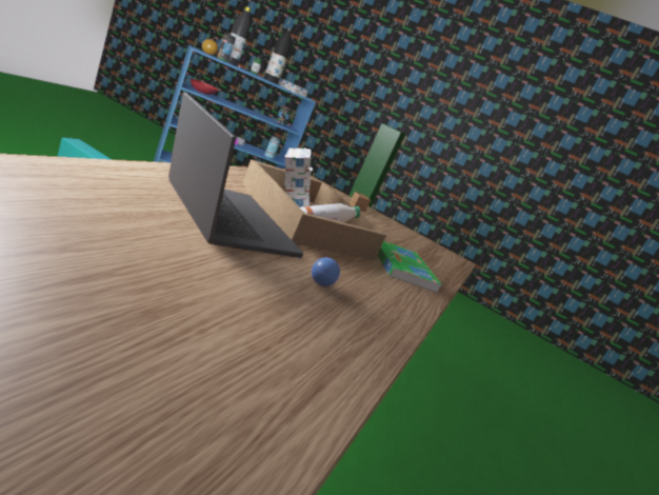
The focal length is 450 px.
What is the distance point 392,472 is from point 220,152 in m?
1.42

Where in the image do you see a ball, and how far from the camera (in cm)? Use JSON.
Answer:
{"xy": [325, 272], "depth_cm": 86.3}

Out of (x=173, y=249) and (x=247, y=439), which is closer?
(x=247, y=439)

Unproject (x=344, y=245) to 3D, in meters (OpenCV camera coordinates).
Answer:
(0.038, -0.004, 1.123)

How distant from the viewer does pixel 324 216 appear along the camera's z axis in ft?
3.71

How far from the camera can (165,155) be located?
8.825ft

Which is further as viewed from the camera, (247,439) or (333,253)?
(333,253)

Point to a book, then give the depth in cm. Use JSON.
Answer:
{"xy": [407, 266], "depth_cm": 117.4}

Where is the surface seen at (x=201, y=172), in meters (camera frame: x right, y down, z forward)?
(-0.252, -0.149, 0.891)

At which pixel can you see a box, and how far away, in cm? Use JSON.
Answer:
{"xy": [298, 176], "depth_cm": 113.9}

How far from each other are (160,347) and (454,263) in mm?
1171

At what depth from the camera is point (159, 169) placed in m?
1.14

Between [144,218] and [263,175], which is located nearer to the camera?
[144,218]

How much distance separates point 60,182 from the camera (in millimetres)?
827

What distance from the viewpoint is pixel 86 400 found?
426 millimetres

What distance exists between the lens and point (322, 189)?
143.7 centimetres

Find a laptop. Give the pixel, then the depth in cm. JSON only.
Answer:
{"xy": [206, 185], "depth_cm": 86.4}

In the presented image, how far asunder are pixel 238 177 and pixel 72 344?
0.95 metres

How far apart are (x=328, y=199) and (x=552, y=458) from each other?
185.6cm

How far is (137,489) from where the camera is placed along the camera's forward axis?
369 mm

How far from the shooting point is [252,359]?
58.8 centimetres
